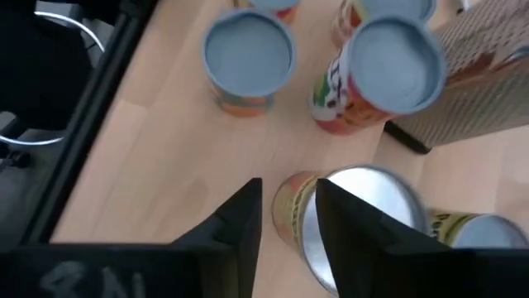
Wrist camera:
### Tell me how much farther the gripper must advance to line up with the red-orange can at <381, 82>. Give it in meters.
0.075

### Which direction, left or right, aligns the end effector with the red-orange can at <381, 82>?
right

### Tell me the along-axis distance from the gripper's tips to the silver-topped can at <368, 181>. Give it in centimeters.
2.8

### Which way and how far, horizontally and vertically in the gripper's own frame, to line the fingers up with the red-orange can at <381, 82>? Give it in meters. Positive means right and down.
0.063, -0.036

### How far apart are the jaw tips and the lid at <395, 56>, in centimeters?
12.3

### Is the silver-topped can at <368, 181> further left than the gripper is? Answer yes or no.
no

